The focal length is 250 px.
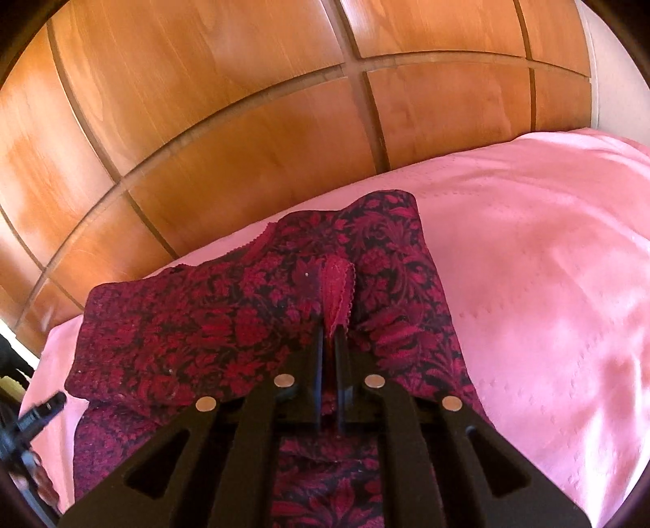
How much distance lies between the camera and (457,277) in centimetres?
17.2

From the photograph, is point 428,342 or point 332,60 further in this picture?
point 332,60

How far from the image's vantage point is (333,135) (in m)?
0.305

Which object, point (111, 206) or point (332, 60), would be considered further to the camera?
point (111, 206)

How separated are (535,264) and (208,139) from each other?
0.390 meters

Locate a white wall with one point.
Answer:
(614, 73)

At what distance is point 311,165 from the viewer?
335 mm

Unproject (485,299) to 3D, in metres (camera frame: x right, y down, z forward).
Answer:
(0.116, 0.018, 0.151)

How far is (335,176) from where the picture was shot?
353 mm

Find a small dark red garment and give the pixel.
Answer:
(228, 325)

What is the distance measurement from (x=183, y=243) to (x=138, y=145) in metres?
0.189

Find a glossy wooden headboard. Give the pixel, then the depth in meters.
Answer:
(244, 102), 0.253 meters

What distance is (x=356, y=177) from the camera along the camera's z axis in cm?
35.7

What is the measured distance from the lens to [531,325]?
124 millimetres

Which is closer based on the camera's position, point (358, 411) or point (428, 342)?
point (358, 411)

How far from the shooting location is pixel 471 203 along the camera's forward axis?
21.8 centimetres

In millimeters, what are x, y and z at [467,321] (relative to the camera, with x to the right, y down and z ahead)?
(98, 32, 148)

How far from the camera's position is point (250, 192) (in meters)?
0.349

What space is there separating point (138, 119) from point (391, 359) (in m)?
0.395

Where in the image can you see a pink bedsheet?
(549, 264)

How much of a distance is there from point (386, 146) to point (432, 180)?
3.98 inches
